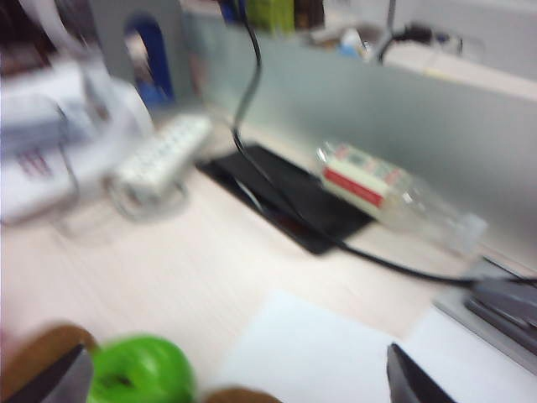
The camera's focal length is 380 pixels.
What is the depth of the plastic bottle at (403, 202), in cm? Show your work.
Real span: about 20.3 cm
Edge pixels: (317, 153), (475, 243)
Apparent span = sqrt((475 - 317)^2 + (243 - 153)^2) = 182 px
Distance from the camera = focal length * real span / apparent span = 380 * 20.3 / 182 = 42.4 cm
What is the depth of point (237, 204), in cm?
49.8
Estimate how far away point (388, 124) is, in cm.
44.5
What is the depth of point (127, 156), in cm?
53.6
